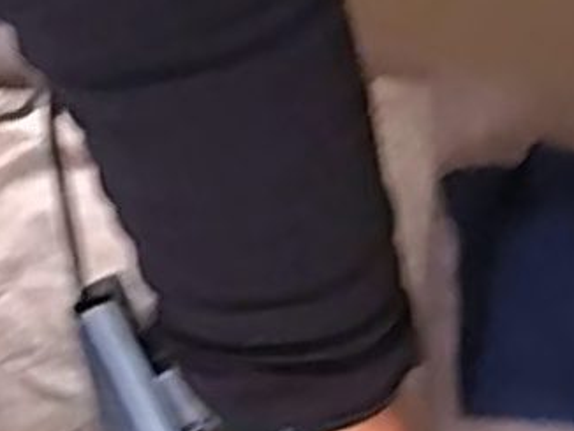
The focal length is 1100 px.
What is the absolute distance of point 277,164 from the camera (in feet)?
0.962

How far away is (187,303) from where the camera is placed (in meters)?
0.322

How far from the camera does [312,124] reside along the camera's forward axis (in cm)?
29.0

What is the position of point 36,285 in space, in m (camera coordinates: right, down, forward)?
(-0.123, 0.035, 0.539)

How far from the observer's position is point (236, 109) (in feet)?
0.944

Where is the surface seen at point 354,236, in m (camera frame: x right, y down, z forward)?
(0.019, 0.006, 0.303)

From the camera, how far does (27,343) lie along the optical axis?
0.531m

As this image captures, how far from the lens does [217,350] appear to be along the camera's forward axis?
32.1 centimetres

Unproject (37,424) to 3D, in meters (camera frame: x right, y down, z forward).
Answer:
(-0.117, 0.098, 0.509)

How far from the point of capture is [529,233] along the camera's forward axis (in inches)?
20.13

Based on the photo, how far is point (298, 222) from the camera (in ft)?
0.980

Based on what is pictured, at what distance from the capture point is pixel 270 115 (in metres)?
0.288
